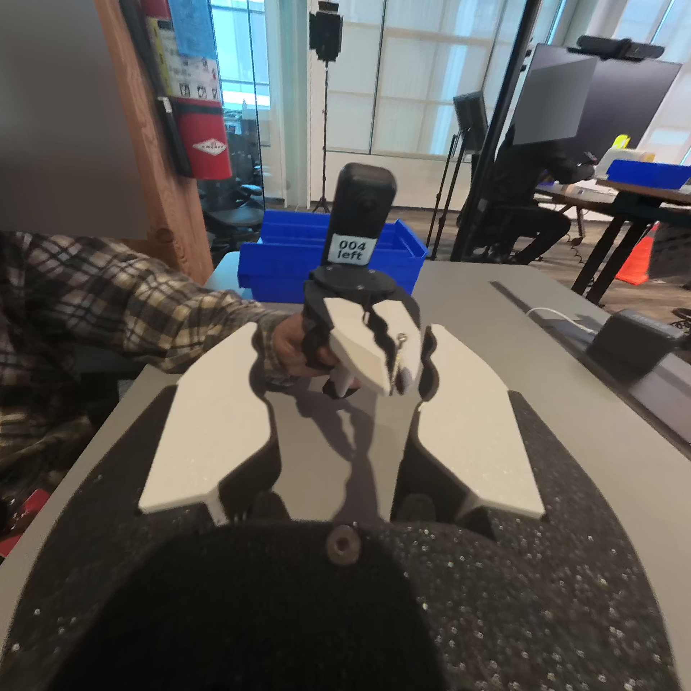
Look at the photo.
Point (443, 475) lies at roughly 6.5 cm from the camera.
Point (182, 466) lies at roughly 6.5 cm from the camera.
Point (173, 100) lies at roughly 54.7 cm from the camera.
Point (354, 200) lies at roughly 22.3 cm from the camera.
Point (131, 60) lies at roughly 49.6 cm from the camera.
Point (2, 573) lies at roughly 18.3 cm from the camera.
